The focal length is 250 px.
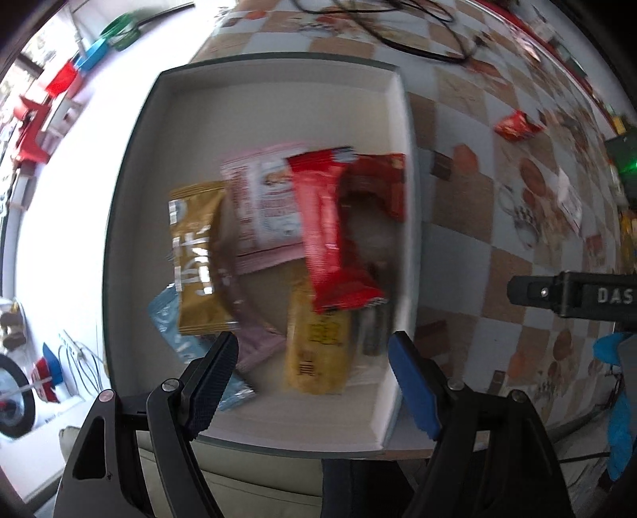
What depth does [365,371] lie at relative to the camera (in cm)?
15.8

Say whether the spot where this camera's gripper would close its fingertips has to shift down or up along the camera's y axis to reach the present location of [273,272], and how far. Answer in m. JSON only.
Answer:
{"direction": "up", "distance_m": 0.034}

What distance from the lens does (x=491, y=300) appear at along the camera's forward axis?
16.3 centimetres

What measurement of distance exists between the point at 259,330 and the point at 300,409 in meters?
0.065

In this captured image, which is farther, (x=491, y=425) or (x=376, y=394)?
(x=376, y=394)

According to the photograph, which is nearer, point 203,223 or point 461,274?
point 203,223

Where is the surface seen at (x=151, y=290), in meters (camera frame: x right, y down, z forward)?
(-0.121, 0.015, 0.154)

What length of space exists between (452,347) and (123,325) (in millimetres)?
263

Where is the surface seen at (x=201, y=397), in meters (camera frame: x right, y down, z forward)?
(-0.037, 0.042, 0.067)

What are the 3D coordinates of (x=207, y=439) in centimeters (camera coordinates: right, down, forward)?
(-7.6, 12.1, 13.3)

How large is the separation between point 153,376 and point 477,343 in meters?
0.265

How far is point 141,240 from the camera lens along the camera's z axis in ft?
0.509

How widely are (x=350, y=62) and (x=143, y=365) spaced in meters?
0.285

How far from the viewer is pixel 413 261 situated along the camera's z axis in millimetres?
140

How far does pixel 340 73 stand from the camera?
0.143 metres

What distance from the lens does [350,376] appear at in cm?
15.8

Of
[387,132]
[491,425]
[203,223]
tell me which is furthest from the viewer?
[387,132]

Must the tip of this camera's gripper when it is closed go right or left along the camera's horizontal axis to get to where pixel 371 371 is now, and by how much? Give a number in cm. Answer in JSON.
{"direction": "right", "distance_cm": 4.1}

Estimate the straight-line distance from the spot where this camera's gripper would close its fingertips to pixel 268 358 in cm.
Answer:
4.5

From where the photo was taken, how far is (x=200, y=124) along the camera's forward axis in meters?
0.158

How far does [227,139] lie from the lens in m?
0.158

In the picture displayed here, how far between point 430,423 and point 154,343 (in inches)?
7.28

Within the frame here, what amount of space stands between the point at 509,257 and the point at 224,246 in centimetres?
22.9

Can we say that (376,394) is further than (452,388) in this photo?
Yes

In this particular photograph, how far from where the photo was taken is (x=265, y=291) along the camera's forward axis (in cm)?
15.5

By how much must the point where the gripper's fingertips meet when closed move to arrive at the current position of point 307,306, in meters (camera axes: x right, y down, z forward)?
(-0.003, -0.014, 0.011)

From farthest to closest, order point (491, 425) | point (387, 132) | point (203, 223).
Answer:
1. point (387, 132)
2. point (203, 223)
3. point (491, 425)
